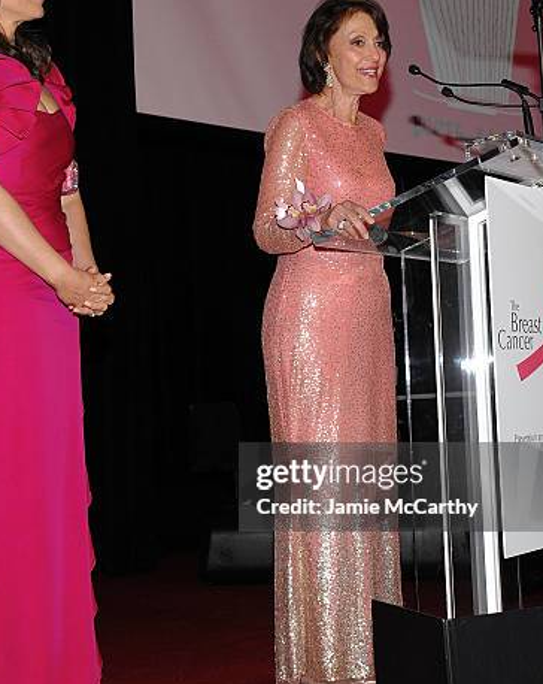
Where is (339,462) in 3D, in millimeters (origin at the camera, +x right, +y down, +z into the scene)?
(163, 288, 2707)

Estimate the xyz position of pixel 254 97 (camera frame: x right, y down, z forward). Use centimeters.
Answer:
(-7, -104, 480)

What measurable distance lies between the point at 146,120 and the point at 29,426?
271cm

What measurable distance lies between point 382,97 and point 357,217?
3049 mm

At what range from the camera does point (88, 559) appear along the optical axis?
2387 mm

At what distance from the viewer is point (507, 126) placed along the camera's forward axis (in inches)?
207

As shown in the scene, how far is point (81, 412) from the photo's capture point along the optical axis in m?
2.42

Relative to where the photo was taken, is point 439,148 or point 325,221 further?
point 439,148

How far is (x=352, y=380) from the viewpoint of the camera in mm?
2743

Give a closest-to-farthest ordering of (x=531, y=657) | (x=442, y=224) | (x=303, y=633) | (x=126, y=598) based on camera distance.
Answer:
(x=531, y=657) → (x=442, y=224) → (x=303, y=633) → (x=126, y=598)

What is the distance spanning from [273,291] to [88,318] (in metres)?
2.35

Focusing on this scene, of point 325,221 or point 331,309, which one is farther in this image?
point 331,309

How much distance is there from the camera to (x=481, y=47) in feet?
16.5

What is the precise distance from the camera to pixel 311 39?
2886mm

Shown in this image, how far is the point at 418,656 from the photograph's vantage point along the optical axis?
171cm

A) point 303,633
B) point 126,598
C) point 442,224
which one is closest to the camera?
point 442,224

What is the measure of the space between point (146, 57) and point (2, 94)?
2350 millimetres

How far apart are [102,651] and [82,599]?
4.06ft

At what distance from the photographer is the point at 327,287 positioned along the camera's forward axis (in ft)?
9.02

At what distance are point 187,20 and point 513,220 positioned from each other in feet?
9.91

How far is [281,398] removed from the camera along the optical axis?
278 cm

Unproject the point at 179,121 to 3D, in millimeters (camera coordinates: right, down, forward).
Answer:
(-384, -920, 4695)
